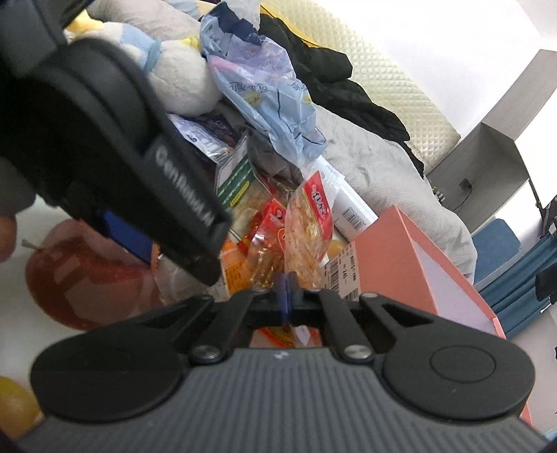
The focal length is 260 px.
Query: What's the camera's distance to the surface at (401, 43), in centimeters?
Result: Estimated at 141.4 cm.
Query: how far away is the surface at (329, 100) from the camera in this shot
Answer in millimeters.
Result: About 616 mm from the camera.
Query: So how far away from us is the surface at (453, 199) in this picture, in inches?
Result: Depth: 72.8 in.
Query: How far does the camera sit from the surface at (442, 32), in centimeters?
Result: Roughly 127.5 cm from the viewpoint.
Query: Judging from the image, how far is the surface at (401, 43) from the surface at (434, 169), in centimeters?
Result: roughly 101.9 cm
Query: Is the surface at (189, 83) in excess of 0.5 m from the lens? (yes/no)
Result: no
